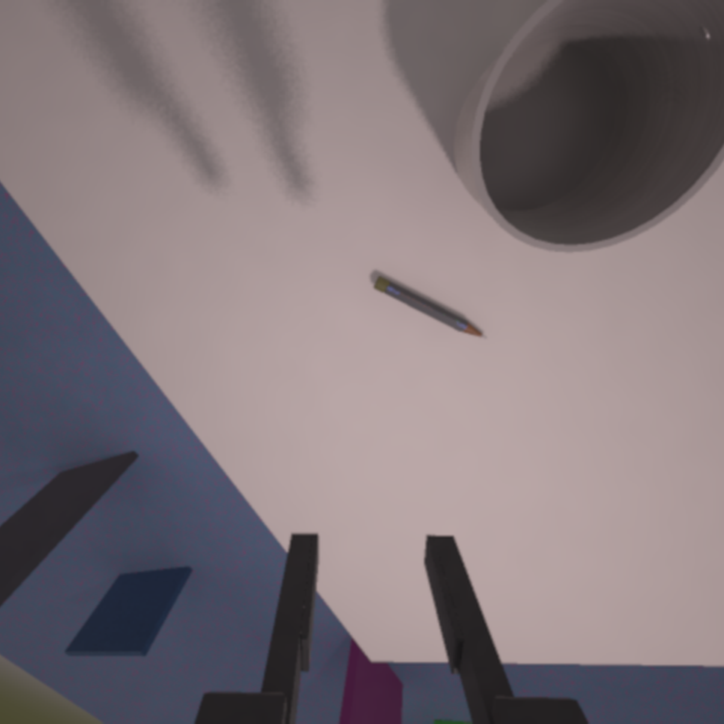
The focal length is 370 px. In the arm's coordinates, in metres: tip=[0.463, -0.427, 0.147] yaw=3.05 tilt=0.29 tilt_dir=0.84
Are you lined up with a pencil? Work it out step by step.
Pencil: at (426, 306)
Where the gripper would land: (401, 323)
Error right in the image ~ 0.016 m
Error up in the image ~ 0.019 m
Image right, in the arm's axes = (cos(yaw), sin(yaw)) = (cos(3.05), sin(3.05)) = (-0.996, 0.091)
Image up, in the arm's axes = (-sin(yaw), cos(yaw)) = (-0.091, -0.996)
Move = error right * image right + error up * image up = 0.016 * (-0.996, 0.091) + 0.019 * (-0.091, -0.996) = (-0.018, -0.017) m
Target = tip + move = (0.463, -0.427) + (-0.018, -0.017) = (0.445, -0.444) m
Length of the move = sqrt((-0.018)**2 + (-0.017)**2) = 0.025 m
Lined up (within 0.02 m)? 0.025 >= 0.02, so no
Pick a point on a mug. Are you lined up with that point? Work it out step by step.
Mug: at (607, 116)
Where the gripper would land: (401, 323)
Error right in the image ~ 0.101 m
Error up in the image ~ 0.136 m
Image right, in the arm's axes = (cos(yaw), sin(yaw)) = (cos(3.05), sin(3.05)) = (-0.996, 0.091)
Image up, in the arm's axes = (-sin(yaw), cos(yaw)) = (-0.091, -0.996)
Move = error right * image right + error up * image up = 0.101 * (-0.996, 0.091) + 0.136 * (-0.091, -0.996) = (-0.113, -0.126) m
Target = tip + move = (0.463, -0.427) + (-0.113, -0.126) = (0.350, -0.553) m
Length of the move = sqrt((-0.113)**2 + (-0.126)**2) = 0.169 m
Lined up (within 0.02 m)? 0.169 >= 0.02, so no
